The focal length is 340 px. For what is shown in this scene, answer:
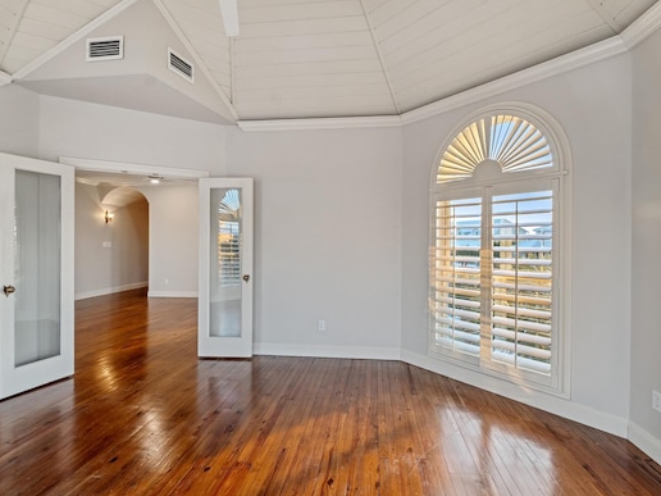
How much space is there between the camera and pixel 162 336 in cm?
526

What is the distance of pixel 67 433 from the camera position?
8.53 feet

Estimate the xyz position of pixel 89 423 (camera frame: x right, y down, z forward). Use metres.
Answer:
(-1.89, 1.37, 2.74)

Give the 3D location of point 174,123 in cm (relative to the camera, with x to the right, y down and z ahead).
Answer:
(-186, -150, 412)

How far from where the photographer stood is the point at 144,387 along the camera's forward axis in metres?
3.41

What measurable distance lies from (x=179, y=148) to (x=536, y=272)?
409cm

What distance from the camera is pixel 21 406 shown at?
303cm

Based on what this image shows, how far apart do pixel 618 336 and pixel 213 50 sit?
443 cm

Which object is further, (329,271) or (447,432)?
(329,271)

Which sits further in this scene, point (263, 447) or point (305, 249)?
point (305, 249)

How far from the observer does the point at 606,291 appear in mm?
2496

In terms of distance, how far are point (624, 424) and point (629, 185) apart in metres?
1.77

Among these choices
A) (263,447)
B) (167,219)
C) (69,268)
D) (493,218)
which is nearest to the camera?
(263,447)

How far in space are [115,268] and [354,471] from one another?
31.1ft

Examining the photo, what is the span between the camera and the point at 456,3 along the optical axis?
2631mm

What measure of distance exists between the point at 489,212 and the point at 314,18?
2425 mm

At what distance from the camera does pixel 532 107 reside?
2.86 meters

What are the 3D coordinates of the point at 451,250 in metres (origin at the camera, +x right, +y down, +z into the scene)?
(1.27, 0.02, 3.46)

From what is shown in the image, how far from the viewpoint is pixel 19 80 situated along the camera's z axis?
10.5ft

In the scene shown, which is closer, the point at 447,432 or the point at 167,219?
the point at 447,432

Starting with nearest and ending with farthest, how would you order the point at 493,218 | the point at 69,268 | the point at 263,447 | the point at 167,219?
the point at 263,447
the point at 493,218
the point at 69,268
the point at 167,219

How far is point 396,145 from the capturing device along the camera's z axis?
4.02m

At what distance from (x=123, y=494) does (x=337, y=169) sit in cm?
346
